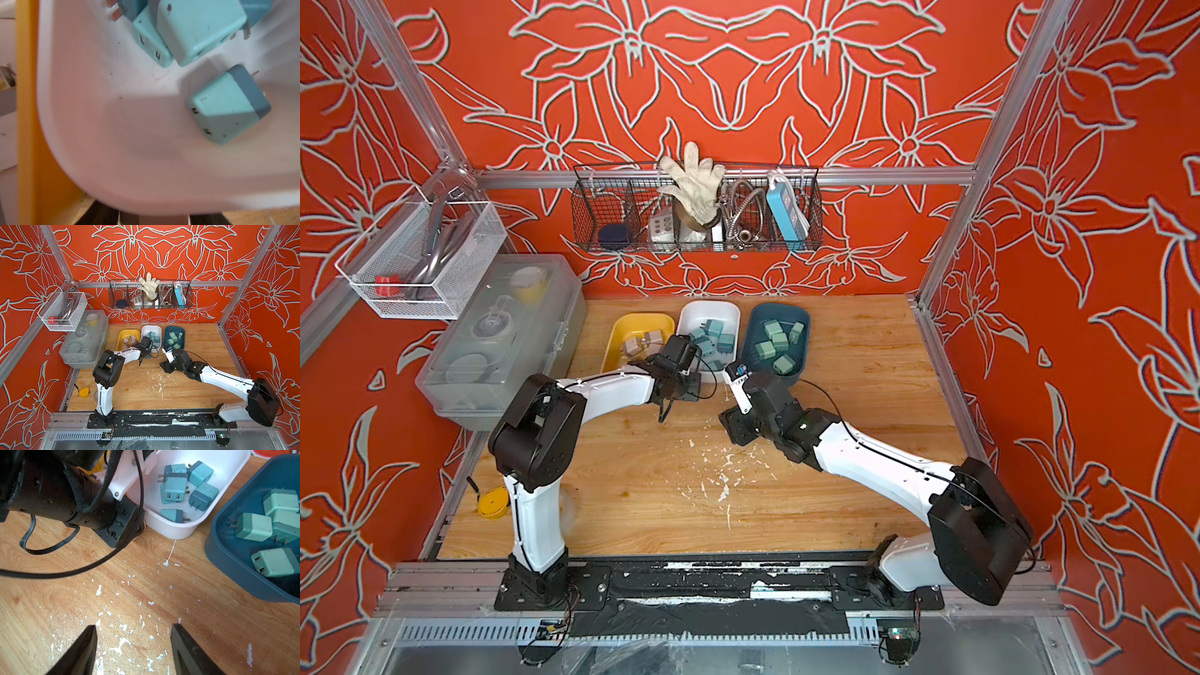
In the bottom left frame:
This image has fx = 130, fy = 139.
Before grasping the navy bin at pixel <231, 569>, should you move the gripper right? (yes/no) yes
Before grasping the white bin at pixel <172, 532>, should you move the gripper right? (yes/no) yes
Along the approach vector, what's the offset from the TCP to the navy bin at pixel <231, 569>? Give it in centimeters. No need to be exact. approximately 11cm
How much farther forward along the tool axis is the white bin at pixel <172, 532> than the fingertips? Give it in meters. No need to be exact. approximately 0.17m
